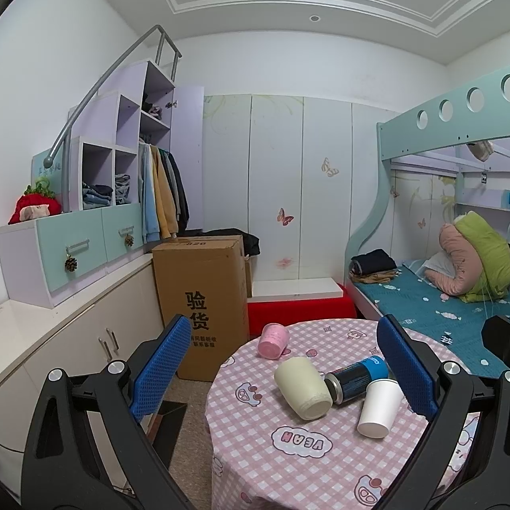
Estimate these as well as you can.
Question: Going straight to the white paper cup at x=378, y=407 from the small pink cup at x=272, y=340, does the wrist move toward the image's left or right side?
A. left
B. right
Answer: B. right

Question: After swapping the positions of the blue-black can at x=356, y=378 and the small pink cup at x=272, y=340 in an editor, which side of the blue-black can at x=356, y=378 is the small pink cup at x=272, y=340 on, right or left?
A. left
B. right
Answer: B. right

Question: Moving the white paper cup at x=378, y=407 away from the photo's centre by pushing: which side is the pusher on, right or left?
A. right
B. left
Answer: B. left

